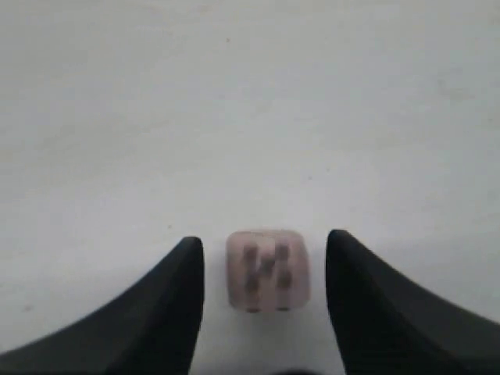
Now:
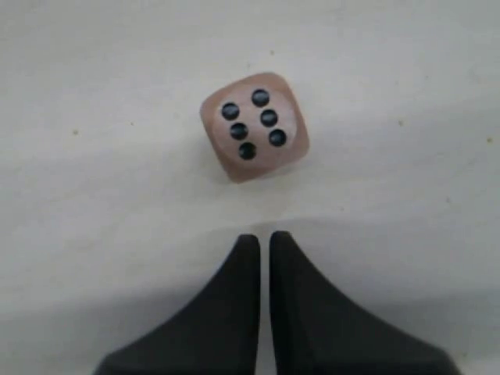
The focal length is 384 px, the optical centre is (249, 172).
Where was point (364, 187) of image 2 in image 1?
hidden
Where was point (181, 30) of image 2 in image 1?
[257, 154]
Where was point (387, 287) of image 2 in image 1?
out of view
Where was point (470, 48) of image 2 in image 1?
[481, 176]
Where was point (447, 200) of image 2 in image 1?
[479, 299]
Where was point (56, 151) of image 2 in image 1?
[150, 244]
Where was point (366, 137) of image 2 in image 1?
[406, 241]
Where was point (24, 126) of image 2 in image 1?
[127, 222]
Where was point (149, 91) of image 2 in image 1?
[230, 198]
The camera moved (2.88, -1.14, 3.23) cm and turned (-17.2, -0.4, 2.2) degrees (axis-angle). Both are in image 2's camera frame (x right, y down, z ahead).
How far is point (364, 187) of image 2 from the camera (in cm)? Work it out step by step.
Same point in image 1: hidden, so can't triangulate
Depth: about 14.4 cm
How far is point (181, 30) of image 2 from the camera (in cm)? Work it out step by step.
Same point in image 1: (257, 154)
Lens distortion: small
Without the rotation = (257, 154) rotated by (17.2, 0.4, -2.2) degrees = (257, 33)
Parallax in x = 257 - 181 = 76 px
Pixels from centre = 257 - 249 = 8 px
Depth = (focal length * move right - pixels from centre * move ahead) / parallax = (384 * 2.88 - 8 * 3.23) / 76 = (1105.92 - 25.84) / 76 = 1080.08 / 76 = 14.2 cm
